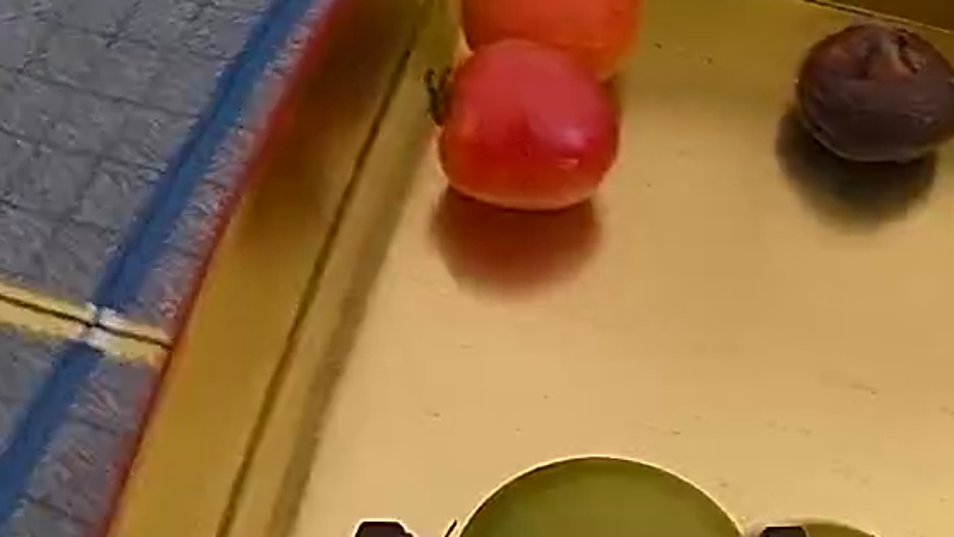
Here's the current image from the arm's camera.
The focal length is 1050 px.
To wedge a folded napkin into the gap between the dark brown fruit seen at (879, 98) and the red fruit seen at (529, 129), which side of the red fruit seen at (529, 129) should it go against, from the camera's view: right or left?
Right.

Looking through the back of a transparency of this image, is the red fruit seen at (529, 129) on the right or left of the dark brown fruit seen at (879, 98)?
Right.

